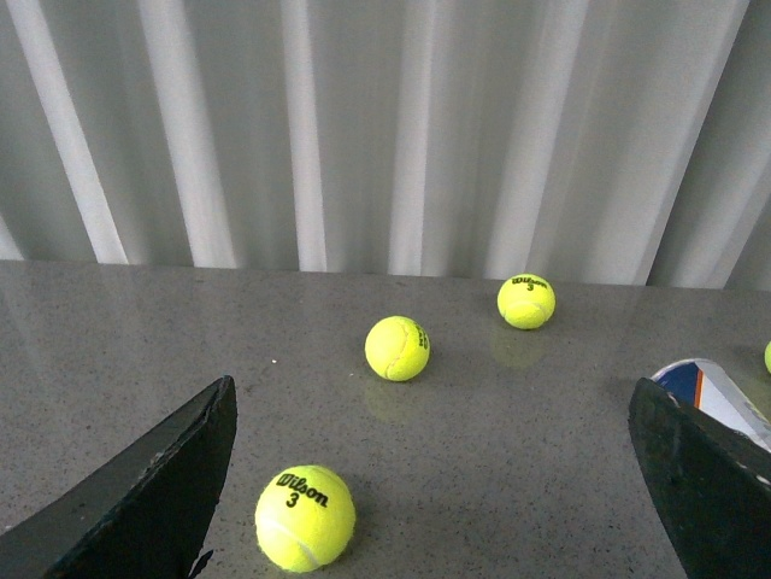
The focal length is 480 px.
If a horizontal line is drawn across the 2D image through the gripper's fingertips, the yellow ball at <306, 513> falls below it.
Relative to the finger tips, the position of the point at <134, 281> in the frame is higher.
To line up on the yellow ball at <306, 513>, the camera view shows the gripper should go down.
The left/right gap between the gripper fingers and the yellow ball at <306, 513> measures 59 mm left.
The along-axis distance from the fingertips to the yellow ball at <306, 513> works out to 121 mm.
